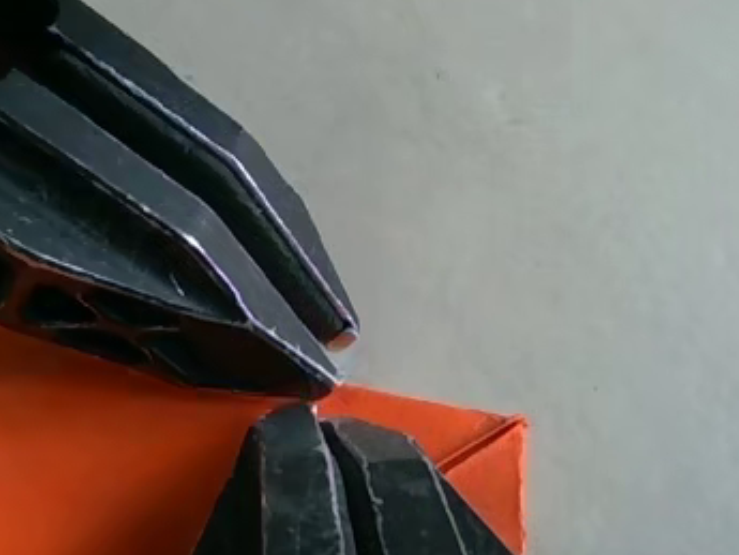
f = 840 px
I'd like to know the distance between the spot at 318,131 and the spot at 545,530. In centimeters, please. Answer in JSON. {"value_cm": 7.1}
Quick one: depth of the spot at 669,213 in centimeters? Answer in JSON. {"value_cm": 13.8}
How far from the camera would you say the spot at 318,131 is in centimeters? Answer in JSON. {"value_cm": 13.8}
What's nearer the camera in this picture, the spot at 427,367 or the spot at 375,118? Answer in JSON. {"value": "spot at 427,367"}
